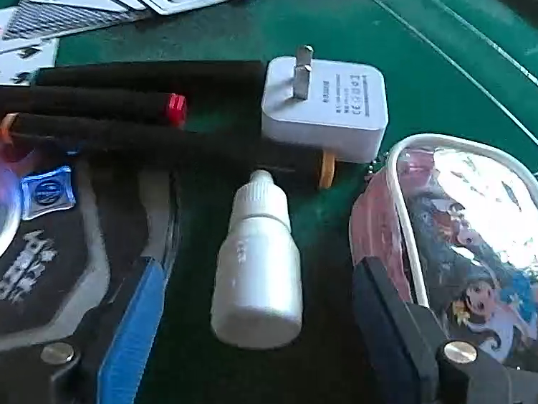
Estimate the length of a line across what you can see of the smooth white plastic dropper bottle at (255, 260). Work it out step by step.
Physical size ~ 2.5 cm
Edges: (216, 260), (300, 260)
Size in pixels = 300 - 216 = 84 px
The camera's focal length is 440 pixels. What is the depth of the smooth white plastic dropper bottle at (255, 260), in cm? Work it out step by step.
Depth = focal length * physical size / size in pixels = 440 * 2.5 / 84 = 13.1 cm
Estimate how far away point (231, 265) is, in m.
0.126
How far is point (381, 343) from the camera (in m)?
0.087
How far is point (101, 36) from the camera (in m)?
0.245
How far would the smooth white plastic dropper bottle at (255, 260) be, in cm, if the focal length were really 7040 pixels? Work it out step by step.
Depth = focal length * physical size / size in pixels = 7040 * 2.5 / 84 = 209.5 cm
